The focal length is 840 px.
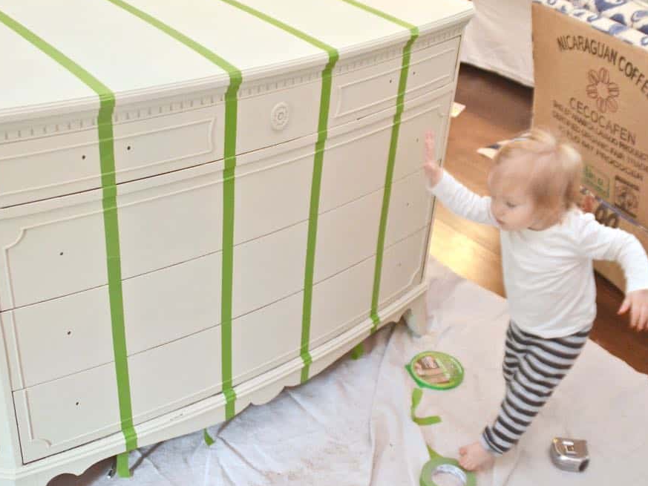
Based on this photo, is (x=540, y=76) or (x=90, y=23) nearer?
(x=90, y=23)

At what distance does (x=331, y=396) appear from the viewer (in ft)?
6.60

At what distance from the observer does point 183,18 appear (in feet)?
5.32

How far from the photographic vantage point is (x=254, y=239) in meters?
1.65

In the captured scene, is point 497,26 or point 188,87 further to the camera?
point 497,26

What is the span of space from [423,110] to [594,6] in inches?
34.8

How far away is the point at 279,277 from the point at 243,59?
487 mm

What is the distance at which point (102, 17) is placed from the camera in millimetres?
1577

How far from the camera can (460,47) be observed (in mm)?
1918

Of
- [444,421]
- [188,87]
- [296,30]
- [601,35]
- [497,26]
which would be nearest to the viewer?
[188,87]

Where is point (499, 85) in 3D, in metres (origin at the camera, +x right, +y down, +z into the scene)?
(0.80, -0.71, 3.80)

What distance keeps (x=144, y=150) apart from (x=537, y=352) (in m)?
0.87

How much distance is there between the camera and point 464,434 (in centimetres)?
195

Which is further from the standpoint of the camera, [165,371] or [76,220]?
[165,371]

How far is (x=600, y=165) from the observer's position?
2519 millimetres

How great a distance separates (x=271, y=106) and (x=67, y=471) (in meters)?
0.79

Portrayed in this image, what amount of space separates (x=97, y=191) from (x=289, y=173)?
1.34ft

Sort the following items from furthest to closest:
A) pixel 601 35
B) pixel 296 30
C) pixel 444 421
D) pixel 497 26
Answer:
pixel 497 26
pixel 601 35
pixel 444 421
pixel 296 30

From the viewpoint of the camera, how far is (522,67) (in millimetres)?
3676

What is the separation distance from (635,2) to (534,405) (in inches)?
51.0

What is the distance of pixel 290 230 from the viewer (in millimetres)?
1706

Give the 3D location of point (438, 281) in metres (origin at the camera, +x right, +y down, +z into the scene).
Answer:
(0.34, 0.11, 2.46)

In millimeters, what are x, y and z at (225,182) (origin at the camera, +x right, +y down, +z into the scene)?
(-180, -111, 1524)
